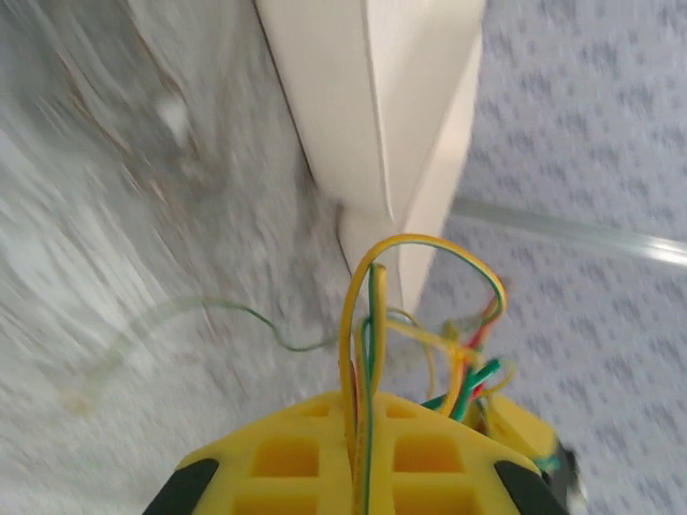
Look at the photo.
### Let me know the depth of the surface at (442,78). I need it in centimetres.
47.3 centimetres

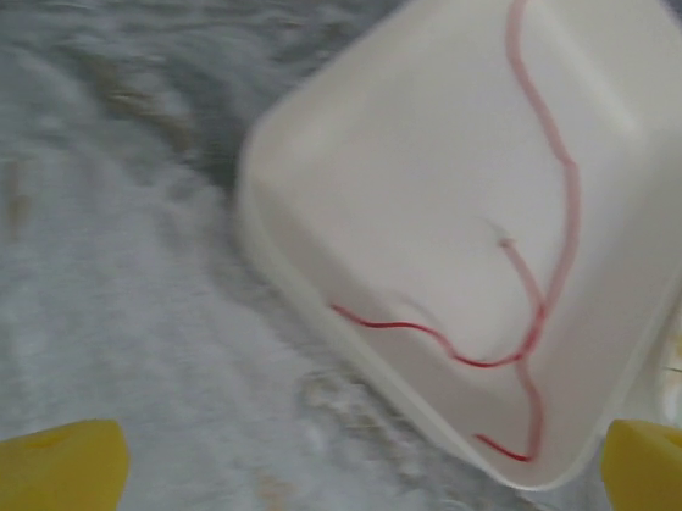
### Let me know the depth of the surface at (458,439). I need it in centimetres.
23.5 centimetres

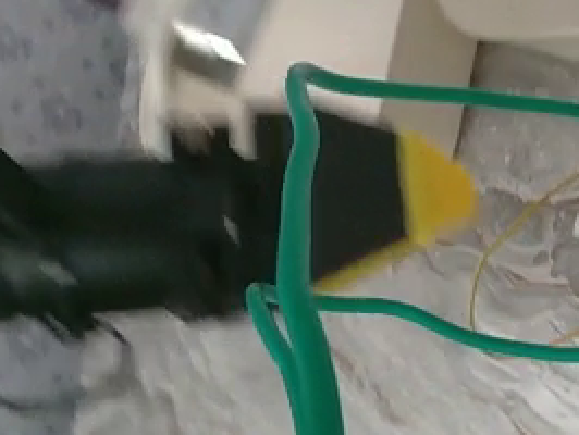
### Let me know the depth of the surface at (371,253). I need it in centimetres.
24.8 centimetres

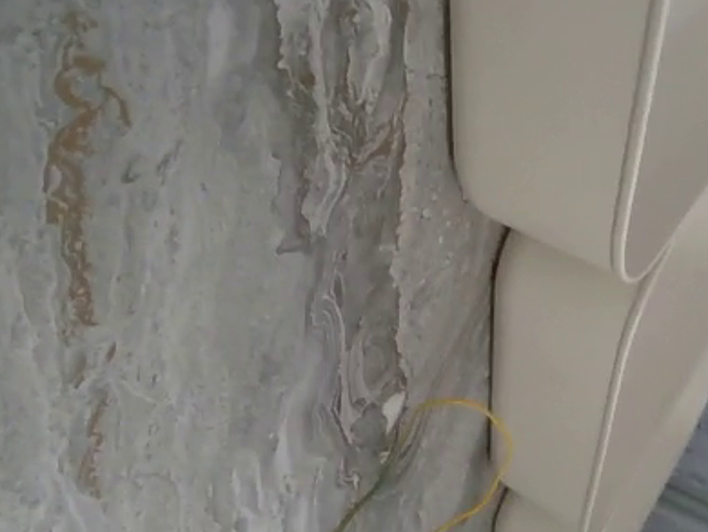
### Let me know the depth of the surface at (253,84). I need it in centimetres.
19.2 centimetres

